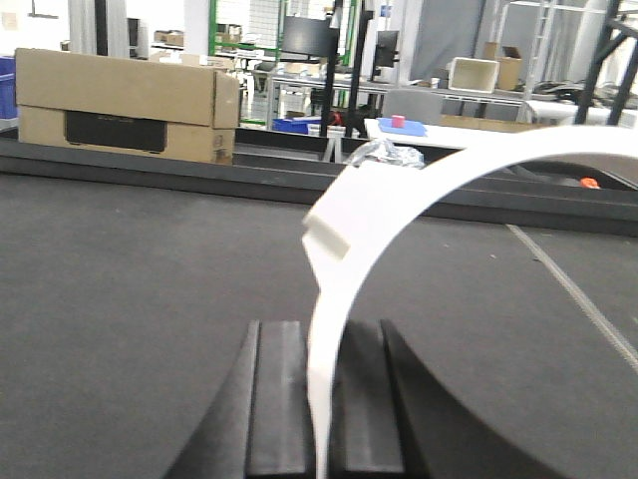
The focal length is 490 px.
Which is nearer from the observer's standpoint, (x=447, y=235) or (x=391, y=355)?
(x=391, y=355)

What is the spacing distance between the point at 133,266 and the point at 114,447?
0.377 m

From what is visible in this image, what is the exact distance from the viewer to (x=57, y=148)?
3.724ft

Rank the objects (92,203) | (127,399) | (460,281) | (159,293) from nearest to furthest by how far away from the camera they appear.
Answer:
1. (127,399)
2. (159,293)
3. (460,281)
4. (92,203)

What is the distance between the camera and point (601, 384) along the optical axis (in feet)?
2.061

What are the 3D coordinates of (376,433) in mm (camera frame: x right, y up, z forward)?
(9, -34, 81)

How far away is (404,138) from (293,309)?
1.902 m

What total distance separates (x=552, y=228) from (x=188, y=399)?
3.262 feet

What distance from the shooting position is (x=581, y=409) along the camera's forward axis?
22.80 inches

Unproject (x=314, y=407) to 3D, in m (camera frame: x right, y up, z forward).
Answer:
(-0.001, -0.031, 0.085)

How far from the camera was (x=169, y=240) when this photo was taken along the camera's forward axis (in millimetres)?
900

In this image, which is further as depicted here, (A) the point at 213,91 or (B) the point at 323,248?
(A) the point at 213,91

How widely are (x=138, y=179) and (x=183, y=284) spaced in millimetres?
510

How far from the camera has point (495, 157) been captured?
0.096 metres

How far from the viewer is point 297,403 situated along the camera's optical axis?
8.5cm

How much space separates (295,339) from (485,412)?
0.528 meters

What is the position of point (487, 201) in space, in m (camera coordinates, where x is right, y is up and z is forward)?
(0.403, 0.055, 1.180)

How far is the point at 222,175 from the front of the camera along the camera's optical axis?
1156 mm

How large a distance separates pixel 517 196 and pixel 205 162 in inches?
29.23

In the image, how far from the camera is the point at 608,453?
51.8 centimetres

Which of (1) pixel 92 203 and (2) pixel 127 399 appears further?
(1) pixel 92 203

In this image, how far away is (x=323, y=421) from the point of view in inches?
3.27

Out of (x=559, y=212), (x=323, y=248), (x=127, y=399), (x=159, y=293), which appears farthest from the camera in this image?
(x=559, y=212)
